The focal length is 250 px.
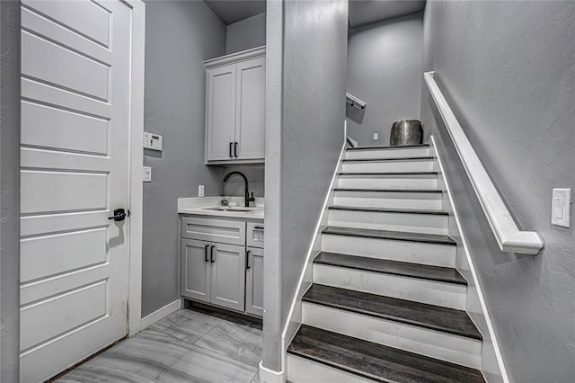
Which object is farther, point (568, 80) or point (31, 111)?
point (31, 111)

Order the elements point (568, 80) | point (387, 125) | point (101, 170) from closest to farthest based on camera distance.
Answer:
point (568, 80)
point (101, 170)
point (387, 125)

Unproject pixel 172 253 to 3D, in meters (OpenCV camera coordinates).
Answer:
(-1.02, 0.56, 2.18)

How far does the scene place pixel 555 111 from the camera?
0.72m

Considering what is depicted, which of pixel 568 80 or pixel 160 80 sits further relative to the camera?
pixel 160 80

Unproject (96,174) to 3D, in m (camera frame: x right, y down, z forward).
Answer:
(-1.24, -0.11, 1.59)

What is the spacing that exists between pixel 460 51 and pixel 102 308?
3.00 m

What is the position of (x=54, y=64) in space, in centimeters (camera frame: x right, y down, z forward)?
(-131, -72, 138)

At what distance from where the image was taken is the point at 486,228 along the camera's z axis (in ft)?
3.82

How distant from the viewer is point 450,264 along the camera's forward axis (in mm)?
1573

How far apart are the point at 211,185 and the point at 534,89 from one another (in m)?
2.50

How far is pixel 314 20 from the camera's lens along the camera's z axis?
1712 mm

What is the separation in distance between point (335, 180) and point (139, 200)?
1.72 metres

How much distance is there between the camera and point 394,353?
48.8 inches

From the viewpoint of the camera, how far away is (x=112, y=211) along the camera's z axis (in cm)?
169

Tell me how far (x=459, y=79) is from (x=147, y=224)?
2526 mm

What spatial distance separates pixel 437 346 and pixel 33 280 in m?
2.11

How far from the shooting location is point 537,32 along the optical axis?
0.81m

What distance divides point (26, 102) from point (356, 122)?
417cm

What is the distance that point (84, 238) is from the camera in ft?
5.03

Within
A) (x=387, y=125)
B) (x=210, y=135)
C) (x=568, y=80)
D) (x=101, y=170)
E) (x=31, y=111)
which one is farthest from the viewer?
(x=387, y=125)

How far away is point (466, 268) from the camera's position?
1368 millimetres

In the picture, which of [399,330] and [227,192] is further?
[227,192]
